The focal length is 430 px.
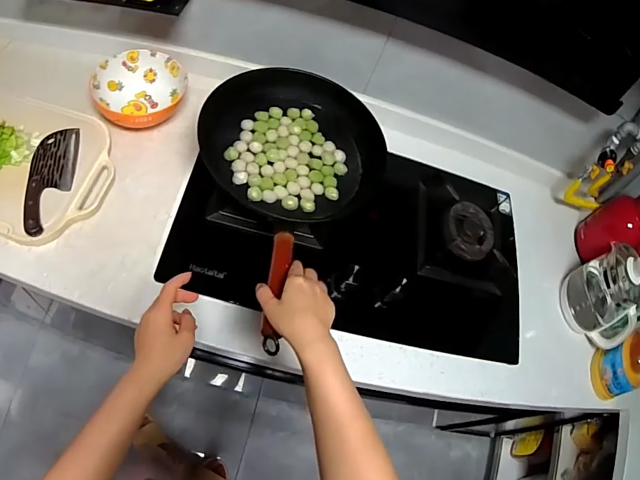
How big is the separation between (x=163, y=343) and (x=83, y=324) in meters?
1.105

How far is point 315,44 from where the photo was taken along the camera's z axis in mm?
899

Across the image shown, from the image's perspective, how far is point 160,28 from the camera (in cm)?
83.8

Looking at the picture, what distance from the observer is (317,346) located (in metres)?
0.462

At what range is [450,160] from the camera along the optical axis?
103.1 cm

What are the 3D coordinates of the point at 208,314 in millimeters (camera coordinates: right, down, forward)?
(-185, 127, 706)

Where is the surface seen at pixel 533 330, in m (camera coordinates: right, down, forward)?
(0.510, 0.214, 0.905)

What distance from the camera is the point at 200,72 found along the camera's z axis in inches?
34.54

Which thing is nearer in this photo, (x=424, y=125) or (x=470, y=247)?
(x=470, y=247)

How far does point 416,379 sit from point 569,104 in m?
0.790

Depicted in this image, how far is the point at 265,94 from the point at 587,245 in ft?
3.112

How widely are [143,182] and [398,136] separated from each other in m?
0.580

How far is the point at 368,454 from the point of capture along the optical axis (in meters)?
0.412

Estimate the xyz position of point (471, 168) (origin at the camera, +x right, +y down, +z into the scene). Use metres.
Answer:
(0.398, -0.168, 1.047)

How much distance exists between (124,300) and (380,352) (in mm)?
469

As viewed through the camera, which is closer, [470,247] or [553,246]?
[470,247]

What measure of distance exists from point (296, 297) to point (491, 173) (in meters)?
0.778

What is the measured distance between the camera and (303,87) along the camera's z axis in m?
0.817

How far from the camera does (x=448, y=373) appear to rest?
2.584 feet

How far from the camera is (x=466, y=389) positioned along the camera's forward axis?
2.576 feet
